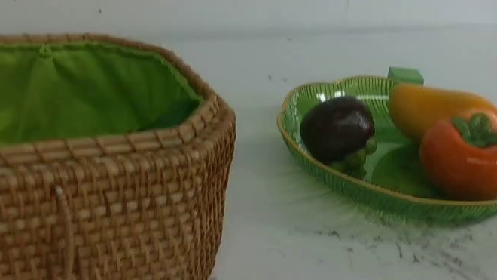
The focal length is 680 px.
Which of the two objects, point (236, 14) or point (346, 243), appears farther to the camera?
point (236, 14)

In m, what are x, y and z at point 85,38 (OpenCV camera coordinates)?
(-0.106, -0.067, 0.472)

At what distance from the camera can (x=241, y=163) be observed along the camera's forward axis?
1.963ft

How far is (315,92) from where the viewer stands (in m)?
0.670

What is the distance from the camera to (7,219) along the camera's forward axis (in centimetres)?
32.3

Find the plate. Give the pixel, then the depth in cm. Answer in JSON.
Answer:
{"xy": [342, 195], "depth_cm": 55.0}

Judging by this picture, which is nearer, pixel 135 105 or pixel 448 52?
pixel 135 105

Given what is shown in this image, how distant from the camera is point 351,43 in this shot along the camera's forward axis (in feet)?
3.120

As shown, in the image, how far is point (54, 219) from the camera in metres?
0.332

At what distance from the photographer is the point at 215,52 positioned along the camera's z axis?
848 mm

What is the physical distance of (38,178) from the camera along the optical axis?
32.6 centimetres

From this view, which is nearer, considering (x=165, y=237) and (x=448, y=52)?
(x=165, y=237)

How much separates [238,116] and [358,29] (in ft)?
1.327

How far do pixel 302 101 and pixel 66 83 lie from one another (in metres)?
0.249

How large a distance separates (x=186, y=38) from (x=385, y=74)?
25.5 cm

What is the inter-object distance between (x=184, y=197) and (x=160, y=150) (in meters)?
0.028

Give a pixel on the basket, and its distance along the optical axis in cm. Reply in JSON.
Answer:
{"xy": [39, 195], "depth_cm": 32.6}

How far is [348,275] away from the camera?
477 mm

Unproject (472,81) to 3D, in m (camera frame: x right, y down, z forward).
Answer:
(0.293, -0.078, 0.864)
